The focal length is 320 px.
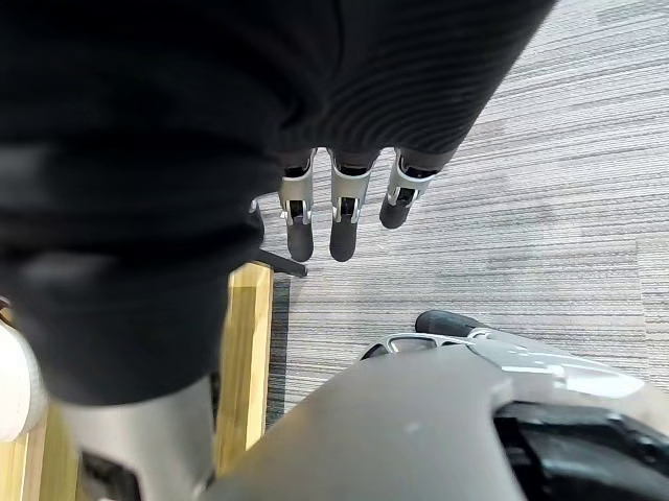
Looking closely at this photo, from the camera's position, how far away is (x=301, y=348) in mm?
638

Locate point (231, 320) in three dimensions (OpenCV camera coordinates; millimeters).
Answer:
(-179, 108, 592)

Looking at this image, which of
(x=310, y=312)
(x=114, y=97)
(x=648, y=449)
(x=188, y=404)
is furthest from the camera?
(x=310, y=312)

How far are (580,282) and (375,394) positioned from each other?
1.652ft

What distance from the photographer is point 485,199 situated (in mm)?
527

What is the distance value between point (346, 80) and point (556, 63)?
0.66 meters

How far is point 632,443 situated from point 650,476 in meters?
0.01

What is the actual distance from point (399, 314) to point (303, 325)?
20.0cm

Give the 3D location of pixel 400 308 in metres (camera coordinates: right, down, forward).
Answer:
(0.134, 0.080, 0.561)

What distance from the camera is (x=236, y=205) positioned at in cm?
5.4

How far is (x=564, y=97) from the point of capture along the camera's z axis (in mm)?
497

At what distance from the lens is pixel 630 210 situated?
0.44 metres

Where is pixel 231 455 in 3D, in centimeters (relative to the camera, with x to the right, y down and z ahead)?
(-16.7, 33.9, 55.4)

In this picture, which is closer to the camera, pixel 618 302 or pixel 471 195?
pixel 618 302

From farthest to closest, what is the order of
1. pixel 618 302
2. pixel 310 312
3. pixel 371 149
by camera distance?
pixel 310 312 → pixel 618 302 → pixel 371 149

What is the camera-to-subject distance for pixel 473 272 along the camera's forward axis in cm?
51.8

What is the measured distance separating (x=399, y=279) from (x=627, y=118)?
414mm

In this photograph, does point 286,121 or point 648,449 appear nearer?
point 286,121

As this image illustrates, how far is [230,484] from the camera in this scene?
6.8 cm

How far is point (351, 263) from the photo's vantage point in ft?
2.03

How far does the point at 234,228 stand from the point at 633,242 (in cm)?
58.4

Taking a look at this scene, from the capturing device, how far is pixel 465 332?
1.622 ft

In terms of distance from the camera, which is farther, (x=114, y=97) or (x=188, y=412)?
(x=188, y=412)
